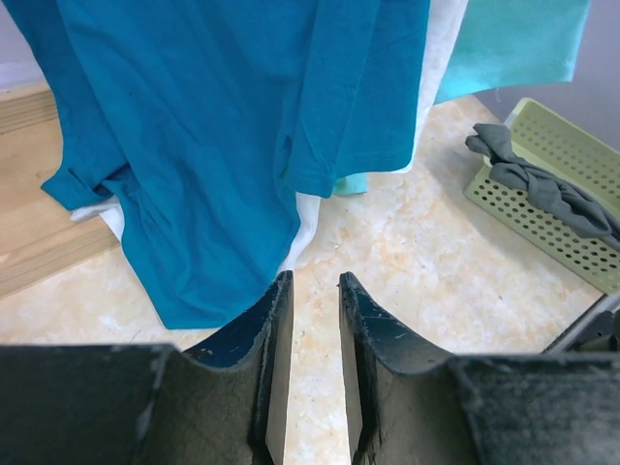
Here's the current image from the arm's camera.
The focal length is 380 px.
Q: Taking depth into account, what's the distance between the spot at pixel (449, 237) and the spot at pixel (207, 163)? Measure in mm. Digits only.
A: 368
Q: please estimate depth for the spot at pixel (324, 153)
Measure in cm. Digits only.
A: 27.8
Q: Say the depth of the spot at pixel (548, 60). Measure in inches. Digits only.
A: 12.1
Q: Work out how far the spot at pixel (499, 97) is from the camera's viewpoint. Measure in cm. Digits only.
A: 74.1
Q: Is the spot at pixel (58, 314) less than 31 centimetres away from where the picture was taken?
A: no
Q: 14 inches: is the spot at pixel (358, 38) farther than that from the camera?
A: no
